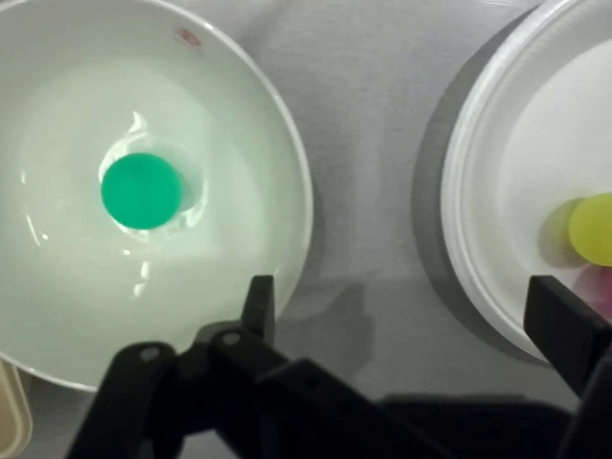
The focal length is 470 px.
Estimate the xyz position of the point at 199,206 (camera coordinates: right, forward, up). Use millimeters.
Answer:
(-61, 267, 13)

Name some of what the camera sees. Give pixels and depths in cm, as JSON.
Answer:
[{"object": "green ball", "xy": [141, 192], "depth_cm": 25.2}, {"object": "white bowl", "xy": [57, 299], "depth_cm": 25.0}]

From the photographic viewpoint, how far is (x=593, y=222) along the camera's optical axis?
252 millimetres

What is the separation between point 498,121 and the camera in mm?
250

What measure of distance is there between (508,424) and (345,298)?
0.664 ft

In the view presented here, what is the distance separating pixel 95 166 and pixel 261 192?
0.305 feet

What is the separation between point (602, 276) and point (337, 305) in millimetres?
155

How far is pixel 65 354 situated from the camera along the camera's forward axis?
0.231m

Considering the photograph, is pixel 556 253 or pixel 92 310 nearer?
pixel 92 310

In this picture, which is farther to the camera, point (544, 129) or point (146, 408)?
point (544, 129)

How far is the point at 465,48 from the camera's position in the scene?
25.3cm

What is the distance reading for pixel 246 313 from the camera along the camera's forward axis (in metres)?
0.130

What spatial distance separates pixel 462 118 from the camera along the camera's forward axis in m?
0.237

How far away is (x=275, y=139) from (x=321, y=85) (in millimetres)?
65

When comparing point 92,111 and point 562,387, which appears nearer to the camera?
point 92,111

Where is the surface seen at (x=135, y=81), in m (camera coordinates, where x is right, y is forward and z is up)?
(-0.088, 0.241, 0.076)

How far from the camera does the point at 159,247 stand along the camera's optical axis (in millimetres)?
270

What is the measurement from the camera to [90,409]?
0.301 feet
